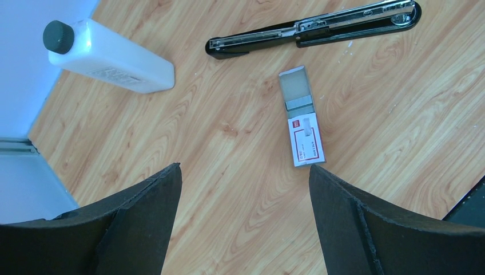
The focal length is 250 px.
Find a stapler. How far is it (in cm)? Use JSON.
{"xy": [388, 16], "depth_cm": 29.9}
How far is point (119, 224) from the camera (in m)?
0.07
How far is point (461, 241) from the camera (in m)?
0.05
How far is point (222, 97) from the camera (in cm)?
39.8
